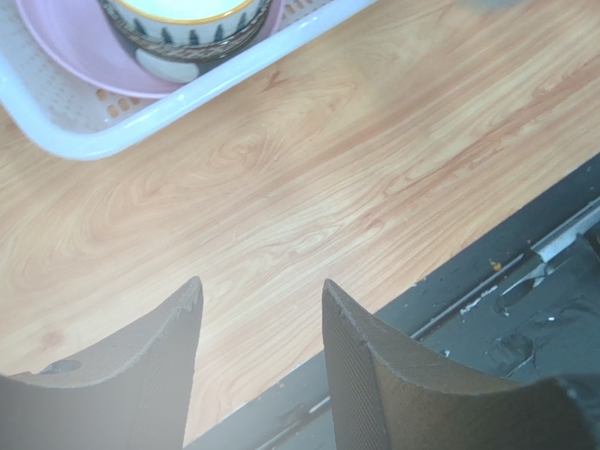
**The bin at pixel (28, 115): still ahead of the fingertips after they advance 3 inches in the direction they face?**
Yes.

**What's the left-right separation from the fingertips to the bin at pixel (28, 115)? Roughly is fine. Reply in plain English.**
5 inches to the left, roughly.

